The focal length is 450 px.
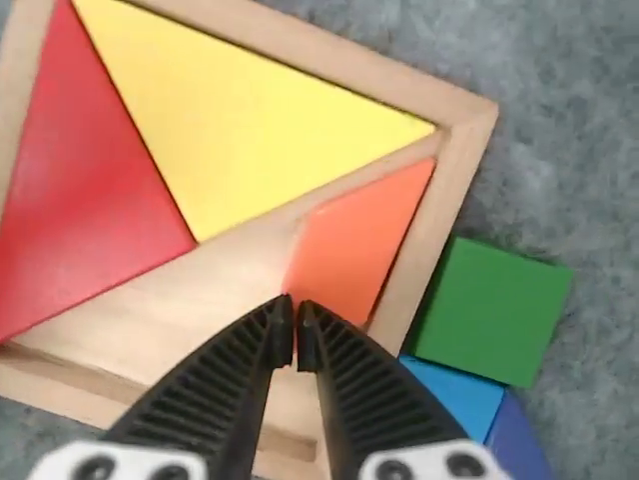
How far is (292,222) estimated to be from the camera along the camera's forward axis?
0.409 feet

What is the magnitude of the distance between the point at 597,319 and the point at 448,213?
61 millimetres

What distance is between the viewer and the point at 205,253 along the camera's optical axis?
0.418 feet

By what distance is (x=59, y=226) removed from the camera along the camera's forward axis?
121 mm

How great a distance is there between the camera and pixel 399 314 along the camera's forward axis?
12.6 cm

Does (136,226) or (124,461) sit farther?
(136,226)

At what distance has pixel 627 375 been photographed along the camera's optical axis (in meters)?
0.141

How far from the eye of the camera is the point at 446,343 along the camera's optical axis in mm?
128

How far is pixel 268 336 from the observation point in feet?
0.348

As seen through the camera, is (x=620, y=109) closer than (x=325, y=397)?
No

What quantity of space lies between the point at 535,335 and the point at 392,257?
47 mm

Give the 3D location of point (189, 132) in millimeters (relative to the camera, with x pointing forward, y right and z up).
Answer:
(116, -32, 26)

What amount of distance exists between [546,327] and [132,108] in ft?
0.413

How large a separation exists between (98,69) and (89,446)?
0.087m

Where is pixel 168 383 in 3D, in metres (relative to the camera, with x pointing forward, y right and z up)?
(0.089, -0.029, -0.029)

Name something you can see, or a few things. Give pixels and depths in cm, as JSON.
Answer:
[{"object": "green square", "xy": [489, 311], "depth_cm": 12.7}]

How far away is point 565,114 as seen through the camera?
126 millimetres

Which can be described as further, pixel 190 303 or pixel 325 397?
pixel 190 303
